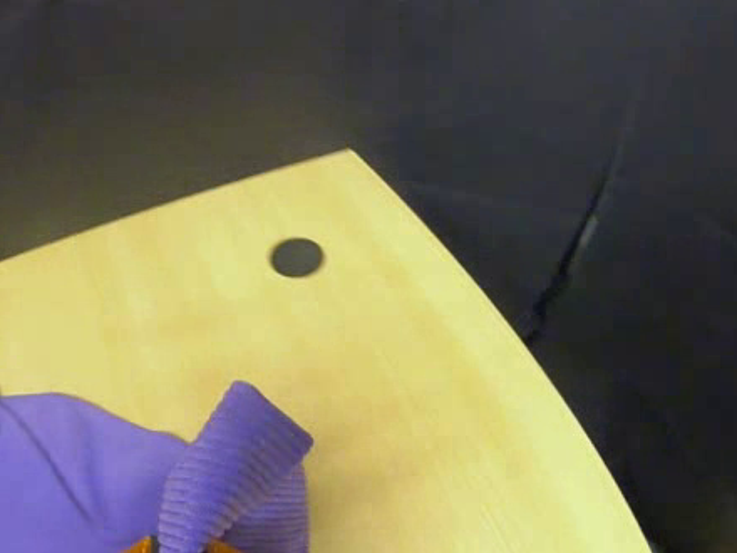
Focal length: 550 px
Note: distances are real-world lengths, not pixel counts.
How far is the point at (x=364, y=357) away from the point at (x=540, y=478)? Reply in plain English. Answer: The distance separating the point at (x=364, y=357) and the point at (x=540, y=478) is roughly 0.189 m.
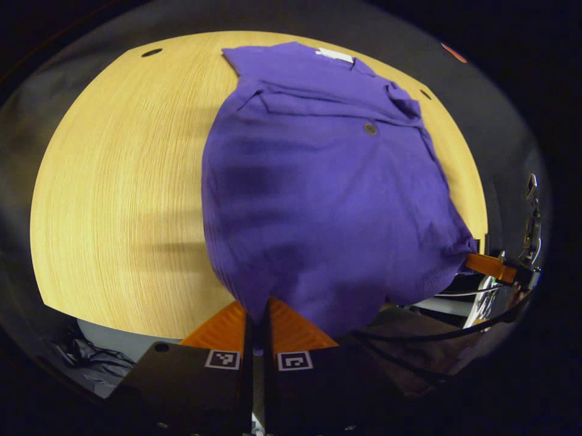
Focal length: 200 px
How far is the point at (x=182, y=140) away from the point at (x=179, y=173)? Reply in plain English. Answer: The distance separating the point at (x=182, y=140) and the point at (x=179, y=173) is roughly 0.052 m.
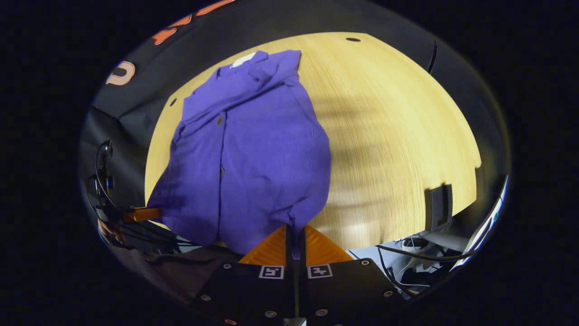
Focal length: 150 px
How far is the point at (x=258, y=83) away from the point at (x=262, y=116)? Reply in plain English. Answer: The distance separating the point at (x=258, y=83) and the point at (x=262, y=116) is roughly 0.086 m.
